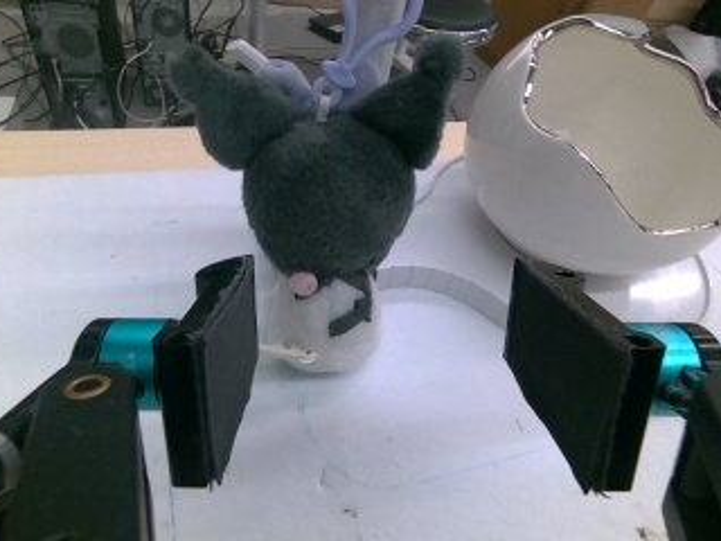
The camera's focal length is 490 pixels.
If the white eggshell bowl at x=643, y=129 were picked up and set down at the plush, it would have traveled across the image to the left.
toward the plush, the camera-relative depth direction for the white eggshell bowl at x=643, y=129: closer
